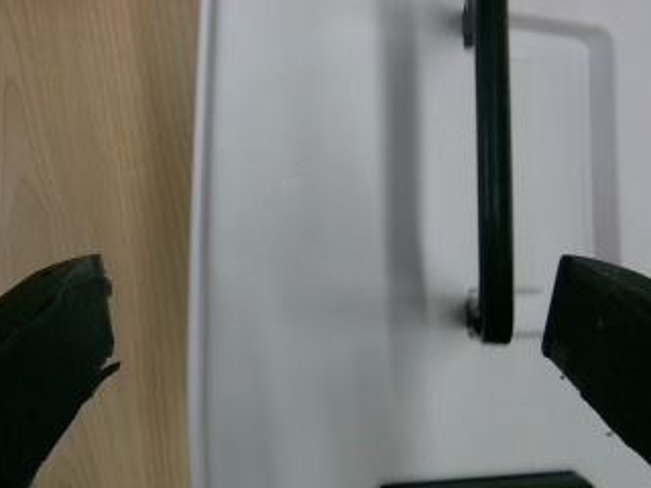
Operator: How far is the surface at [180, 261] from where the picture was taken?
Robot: 10.2 inches
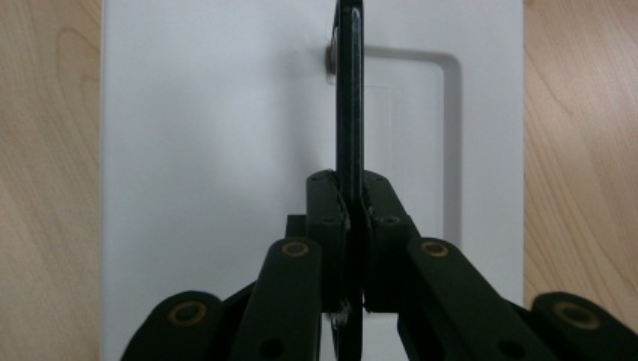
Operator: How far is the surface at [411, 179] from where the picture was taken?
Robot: 6.6 inches
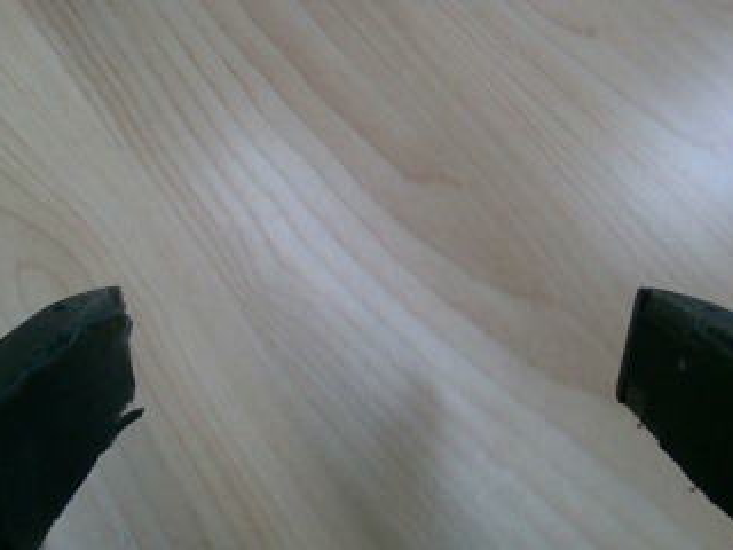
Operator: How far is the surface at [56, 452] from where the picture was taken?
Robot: 2.6 inches
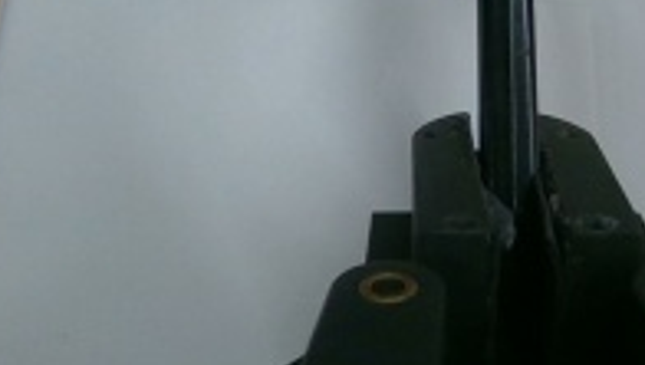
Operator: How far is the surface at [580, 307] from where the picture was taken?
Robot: 2.9 inches
